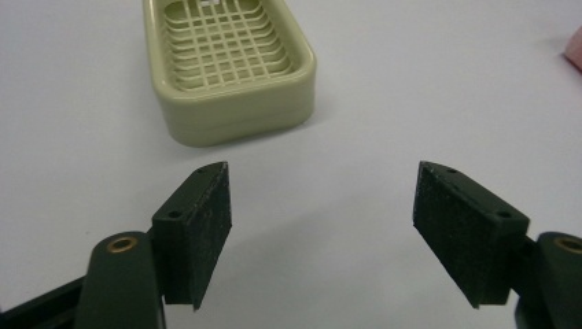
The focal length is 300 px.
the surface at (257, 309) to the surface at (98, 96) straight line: 156 millimetres
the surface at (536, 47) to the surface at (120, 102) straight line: 298 millimetres
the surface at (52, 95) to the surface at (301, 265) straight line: 179 millimetres
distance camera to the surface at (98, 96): 179 millimetres
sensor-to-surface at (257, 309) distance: 119 millimetres
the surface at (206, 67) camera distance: 175 millimetres
